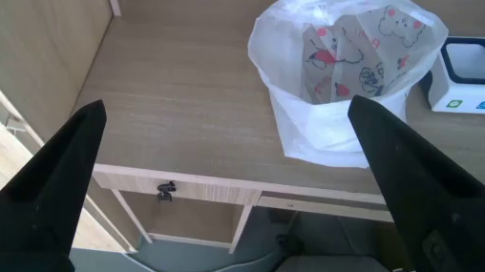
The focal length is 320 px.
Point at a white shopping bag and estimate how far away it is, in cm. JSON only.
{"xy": [322, 136], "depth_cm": 40.8}
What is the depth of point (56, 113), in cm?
46.8
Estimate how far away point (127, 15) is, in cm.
64.2
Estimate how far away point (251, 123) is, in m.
0.497
